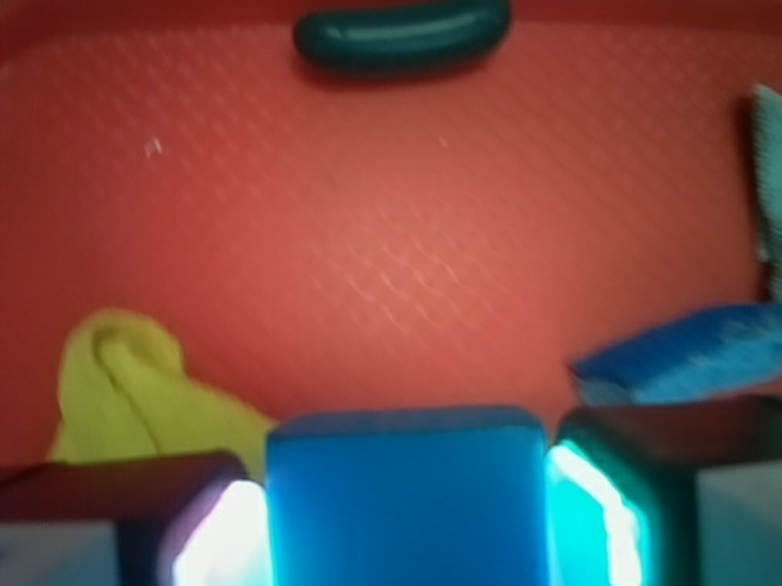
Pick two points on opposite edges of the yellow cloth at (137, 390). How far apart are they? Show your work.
Real size ≈ 5.5 cm
Opposite edges: (59, 383), (236, 400)
Size in the image = √((236 − 59)² + (400 − 383)²) = 178 px
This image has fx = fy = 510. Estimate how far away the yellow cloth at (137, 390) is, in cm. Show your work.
Distance = focal length × real size ÷ size in the image = 510 × 5.5 ÷ 178 = 15.8 cm
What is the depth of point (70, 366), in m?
0.155
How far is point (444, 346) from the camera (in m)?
0.174
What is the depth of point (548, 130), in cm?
18.1
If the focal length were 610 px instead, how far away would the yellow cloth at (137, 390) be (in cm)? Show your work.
Distance = focal length × real size ÷ size in the image = 610 × 5.5 ÷ 178 = 18.8 cm
